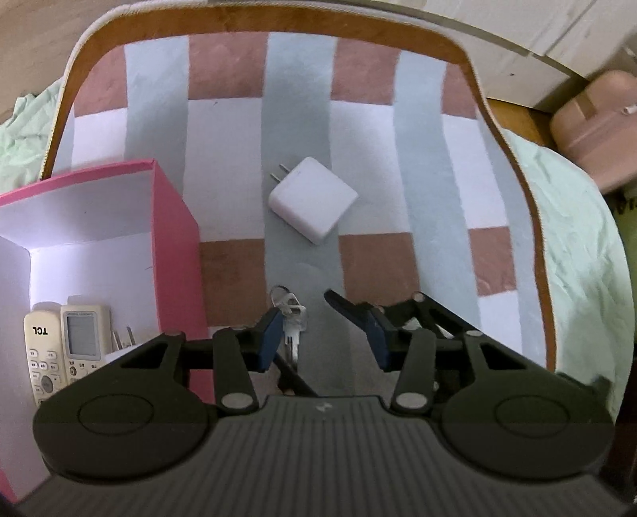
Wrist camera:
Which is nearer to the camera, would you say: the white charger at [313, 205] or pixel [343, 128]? The white charger at [313, 205]
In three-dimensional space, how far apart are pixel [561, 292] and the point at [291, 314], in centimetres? 32.9 cm
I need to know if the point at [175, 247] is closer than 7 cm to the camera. No
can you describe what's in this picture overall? a black two-fingered gripper is reaching over a checked cloth in brown, white and pale blue with a brown border. a white plug-in charger and some keys are lying on the cloth, and a pink and white box on the left has a couple of remotes in it. there's pale green fabric around the cloth and a pinkish bag or case in the top right corner.
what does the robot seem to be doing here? it looks like it's reaching for the keys on the cloth, maybe to pick them up, though the photo alone doesn't make that certain.
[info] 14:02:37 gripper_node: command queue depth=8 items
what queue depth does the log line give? 8 items
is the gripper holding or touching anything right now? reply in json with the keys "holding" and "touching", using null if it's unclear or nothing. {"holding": null, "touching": null}
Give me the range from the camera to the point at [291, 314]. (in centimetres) 23.1 cm
